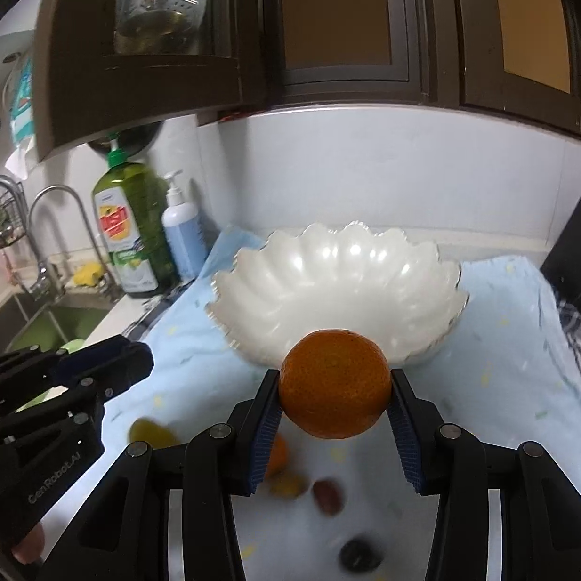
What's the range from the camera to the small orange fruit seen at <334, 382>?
It's roughly 9.7 cm from the lens.
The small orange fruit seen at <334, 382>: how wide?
Looks like 4.1 cm.
